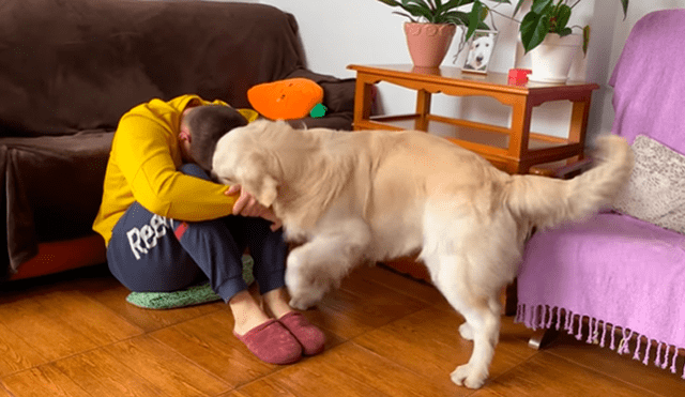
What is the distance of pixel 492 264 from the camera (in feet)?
5.56

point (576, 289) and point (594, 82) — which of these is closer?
point (576, 289)

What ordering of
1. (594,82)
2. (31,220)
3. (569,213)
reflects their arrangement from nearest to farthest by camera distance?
1. (569,213)
2. (31,220)
3. (594,82)

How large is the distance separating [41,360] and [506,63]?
6.63 feet

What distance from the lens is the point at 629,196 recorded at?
2.03 metres

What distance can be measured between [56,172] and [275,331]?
2.98 feet

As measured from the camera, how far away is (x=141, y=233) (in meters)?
1.99

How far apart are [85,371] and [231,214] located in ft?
1.99

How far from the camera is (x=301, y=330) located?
6.31 feet

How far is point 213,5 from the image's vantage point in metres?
3.19

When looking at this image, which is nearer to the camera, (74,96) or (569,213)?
(569,213)

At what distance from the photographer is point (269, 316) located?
6.68ft

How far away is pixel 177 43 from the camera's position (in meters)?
2.97

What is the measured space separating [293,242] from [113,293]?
2.26 ft

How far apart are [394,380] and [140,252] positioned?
2.85 feet

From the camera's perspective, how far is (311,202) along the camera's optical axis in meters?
1.75

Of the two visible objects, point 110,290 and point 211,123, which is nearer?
point 211,123

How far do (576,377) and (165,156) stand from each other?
1.35 meters

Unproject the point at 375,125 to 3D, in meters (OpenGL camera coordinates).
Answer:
(0.13, 0.29, -2.55)

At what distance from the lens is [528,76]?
92.6 inches

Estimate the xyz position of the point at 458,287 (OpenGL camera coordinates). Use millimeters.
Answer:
(307, -235, -1700)

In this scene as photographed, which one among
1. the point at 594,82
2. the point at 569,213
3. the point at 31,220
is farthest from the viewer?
the point at 594,82

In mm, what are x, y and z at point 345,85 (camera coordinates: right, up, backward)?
(13, 535, -3033)
